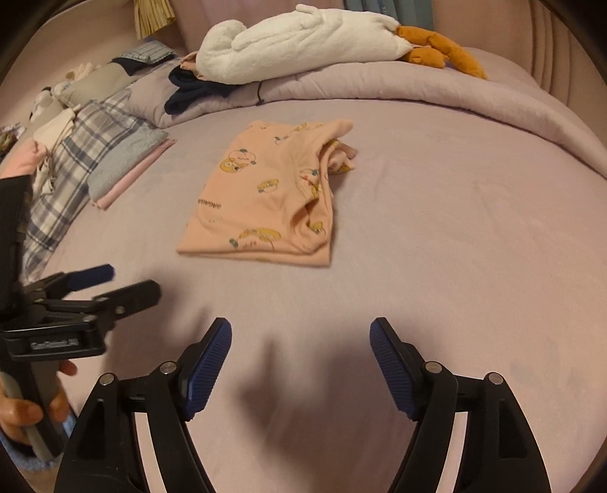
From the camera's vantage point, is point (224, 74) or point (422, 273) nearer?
point (422, 273)

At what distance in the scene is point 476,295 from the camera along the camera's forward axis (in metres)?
0.149

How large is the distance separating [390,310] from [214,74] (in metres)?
0.613

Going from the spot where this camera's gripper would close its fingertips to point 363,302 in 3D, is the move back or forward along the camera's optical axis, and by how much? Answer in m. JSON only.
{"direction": "forward", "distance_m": 0.041}

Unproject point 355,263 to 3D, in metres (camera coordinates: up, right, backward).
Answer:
(-0.003, 0.043, -0.190)

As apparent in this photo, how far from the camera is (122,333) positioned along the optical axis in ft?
0.646

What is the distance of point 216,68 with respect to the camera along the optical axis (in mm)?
388

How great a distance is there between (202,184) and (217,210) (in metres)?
0.110

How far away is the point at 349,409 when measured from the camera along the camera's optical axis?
0.128 meters

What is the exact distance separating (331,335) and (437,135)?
336 millimetres

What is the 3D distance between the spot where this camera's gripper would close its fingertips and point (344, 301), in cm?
5.4

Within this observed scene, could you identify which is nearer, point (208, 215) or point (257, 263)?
point (257, 263)

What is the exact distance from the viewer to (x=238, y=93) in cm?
49.4

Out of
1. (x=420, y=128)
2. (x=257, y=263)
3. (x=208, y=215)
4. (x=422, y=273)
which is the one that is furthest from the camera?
(x=420, y=128)

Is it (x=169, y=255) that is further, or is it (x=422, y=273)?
(x=169, y=255)

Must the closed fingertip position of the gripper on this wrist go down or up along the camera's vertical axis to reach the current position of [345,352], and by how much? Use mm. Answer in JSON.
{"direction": "down", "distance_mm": 28}

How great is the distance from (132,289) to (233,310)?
8.7cm

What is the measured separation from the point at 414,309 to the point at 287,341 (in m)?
0.097

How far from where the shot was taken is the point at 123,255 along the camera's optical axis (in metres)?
0.275

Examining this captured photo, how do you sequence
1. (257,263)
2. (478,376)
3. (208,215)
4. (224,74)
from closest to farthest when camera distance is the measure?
1. (478,376)
2. (257,263)
3. (208,215)
4. (224,74)

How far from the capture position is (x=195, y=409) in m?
0.062

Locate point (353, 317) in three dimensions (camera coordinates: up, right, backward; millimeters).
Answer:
(-43, 37, -165)

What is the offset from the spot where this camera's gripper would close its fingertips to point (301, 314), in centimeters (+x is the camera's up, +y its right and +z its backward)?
(-0.6, -0.2, -4.5)

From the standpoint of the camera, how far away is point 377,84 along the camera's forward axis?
0.359 metres

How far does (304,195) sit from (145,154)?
497 mm

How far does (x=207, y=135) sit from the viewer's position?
0.453 metres

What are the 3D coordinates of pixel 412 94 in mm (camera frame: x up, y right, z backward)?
(332, 222, -345)
